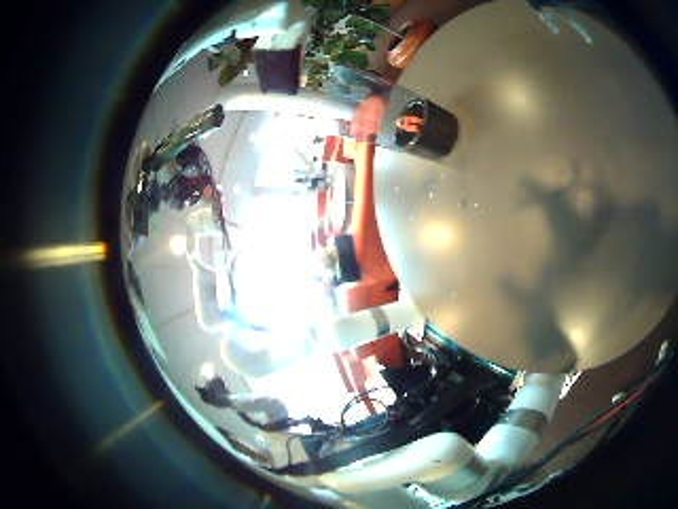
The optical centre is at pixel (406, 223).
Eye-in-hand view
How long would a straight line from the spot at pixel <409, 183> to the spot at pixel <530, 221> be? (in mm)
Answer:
around 303 millimetres
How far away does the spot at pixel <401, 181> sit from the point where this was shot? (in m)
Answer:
around 0.452 metres
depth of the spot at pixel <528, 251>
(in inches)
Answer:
around 7.6 inches
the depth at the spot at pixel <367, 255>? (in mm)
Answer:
around 1124 millimetres
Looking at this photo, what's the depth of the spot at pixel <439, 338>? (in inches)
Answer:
around 16.4 inches
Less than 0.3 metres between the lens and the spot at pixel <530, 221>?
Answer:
yes
